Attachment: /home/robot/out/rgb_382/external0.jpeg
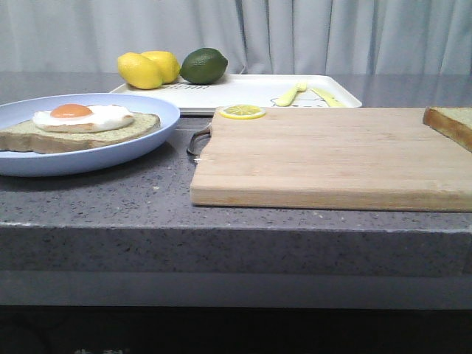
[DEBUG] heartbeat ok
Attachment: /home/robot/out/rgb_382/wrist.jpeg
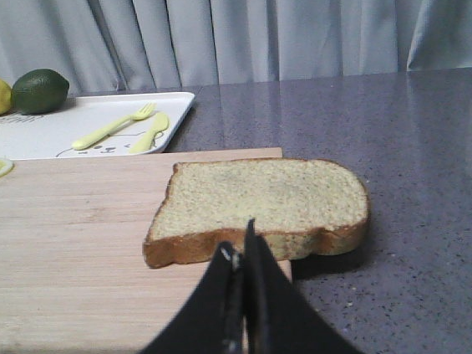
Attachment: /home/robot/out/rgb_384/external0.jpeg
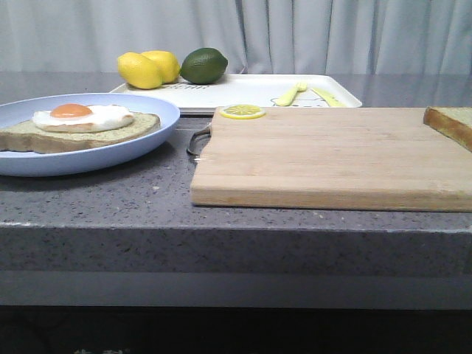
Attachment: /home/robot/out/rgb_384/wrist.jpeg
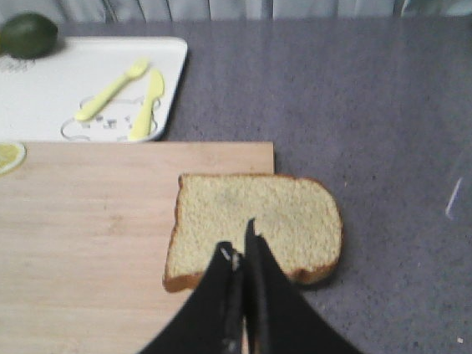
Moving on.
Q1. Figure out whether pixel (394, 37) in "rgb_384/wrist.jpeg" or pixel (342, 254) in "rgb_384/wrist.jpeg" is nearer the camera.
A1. pixel (342, 254) in "rgb_384/wrist.jpeg"

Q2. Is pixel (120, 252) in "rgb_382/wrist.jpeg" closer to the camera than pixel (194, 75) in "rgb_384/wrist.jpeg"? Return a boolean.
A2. True

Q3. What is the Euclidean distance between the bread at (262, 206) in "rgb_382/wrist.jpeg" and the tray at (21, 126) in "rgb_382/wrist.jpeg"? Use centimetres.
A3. 46.3

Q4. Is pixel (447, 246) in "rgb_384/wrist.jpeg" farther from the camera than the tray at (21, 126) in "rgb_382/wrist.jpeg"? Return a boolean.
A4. False

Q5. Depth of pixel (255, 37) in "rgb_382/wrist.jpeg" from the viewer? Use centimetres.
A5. 72.9

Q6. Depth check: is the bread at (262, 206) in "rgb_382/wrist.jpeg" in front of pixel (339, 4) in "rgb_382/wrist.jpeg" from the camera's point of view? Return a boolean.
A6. True

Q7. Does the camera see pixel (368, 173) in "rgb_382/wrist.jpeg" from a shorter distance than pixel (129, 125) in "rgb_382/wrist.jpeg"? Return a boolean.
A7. True

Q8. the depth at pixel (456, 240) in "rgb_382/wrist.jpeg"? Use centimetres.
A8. 27.5

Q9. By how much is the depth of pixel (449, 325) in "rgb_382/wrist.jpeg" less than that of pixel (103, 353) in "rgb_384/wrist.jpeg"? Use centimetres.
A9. 7.9

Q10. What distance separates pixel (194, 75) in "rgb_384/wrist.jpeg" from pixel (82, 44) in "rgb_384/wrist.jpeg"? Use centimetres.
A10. 20.8

